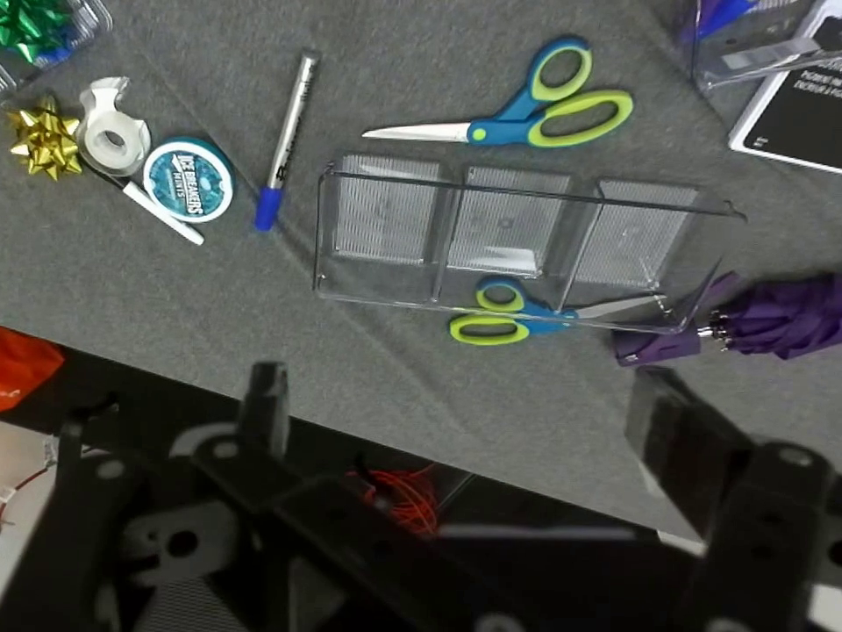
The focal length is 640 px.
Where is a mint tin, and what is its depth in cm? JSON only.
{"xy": [189, 179], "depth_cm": 56.6}
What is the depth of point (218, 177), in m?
0.56
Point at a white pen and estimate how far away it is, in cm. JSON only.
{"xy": [163, 213], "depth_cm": 60.0}
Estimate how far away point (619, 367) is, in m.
0.69
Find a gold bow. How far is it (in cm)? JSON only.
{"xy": [45, 138], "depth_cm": 54.8}
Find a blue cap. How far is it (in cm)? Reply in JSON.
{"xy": [268, 209], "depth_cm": 57.5}
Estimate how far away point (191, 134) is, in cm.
55.3
